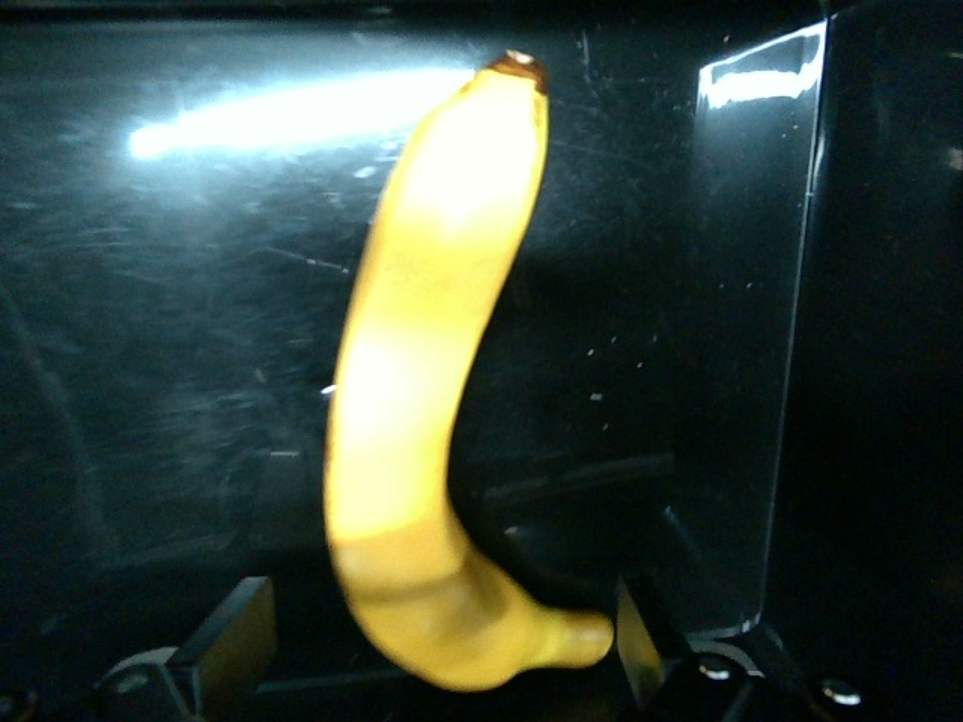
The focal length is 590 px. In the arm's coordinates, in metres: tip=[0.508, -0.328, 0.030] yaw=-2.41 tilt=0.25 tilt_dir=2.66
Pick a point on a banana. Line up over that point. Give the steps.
Banana: pixel (432, 602)
Going straight down, the gripper lands at: (449, 583)
Offset right in the picture ≈ -0.006 m
Offset up in the picture ≈ -0.005 m
Picture right, in the arm's axes = (cos(yaw), sin(yaw)) = (cos(-2.41), sin(-2.41)) = (-0.744, -0.668)
Picture up, in the arm's axes = (-sin(yaw), cos(yaw)) = (0.668, -0.744)
Move = offset right × picture right + offset up × picture up = -0.006 × (-0.744, -0.668) + (-0.005) × (0.668, -0.744) = (0.001, 0.008) m
Goal = tip + move = (0.508, -0.328) + (0.001, 0.008) = (0.509, -0.320) m
Length of the move = √(0.001² + 0.008²) = 0.008 m
Lined up before moving (within 0.02 m)? 0.008 < 0.02, so yes
